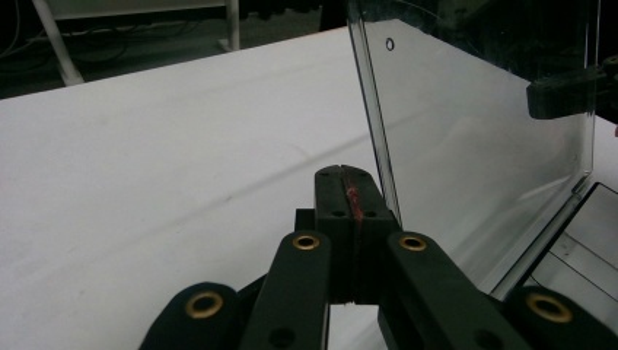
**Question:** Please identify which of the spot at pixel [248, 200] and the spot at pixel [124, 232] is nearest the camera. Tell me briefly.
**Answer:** The spot at pixel [124, 232].

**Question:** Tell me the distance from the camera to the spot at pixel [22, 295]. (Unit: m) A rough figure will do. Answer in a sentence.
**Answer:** I'd estimate 0.15 m.

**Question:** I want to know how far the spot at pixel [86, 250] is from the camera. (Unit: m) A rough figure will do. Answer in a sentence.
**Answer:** Its depth is about 0.17 m.

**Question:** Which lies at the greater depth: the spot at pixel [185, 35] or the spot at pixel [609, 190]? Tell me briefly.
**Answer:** The spot at pixel [185, 35], I'd say.

